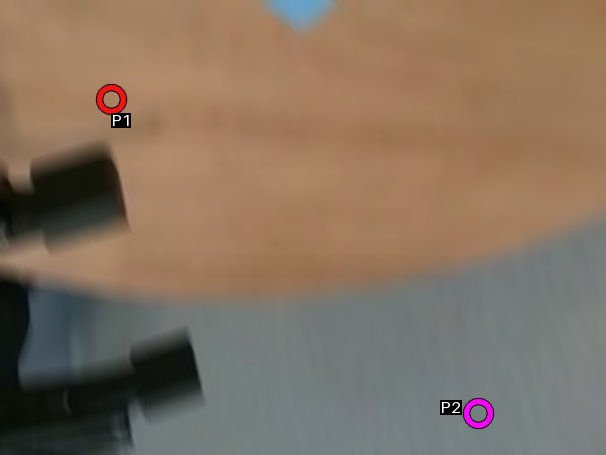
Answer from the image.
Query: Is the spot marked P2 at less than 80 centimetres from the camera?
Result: yes
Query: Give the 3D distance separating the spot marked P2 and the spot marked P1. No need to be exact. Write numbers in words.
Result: thirty-seven centimetres
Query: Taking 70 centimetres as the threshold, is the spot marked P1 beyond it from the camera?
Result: no
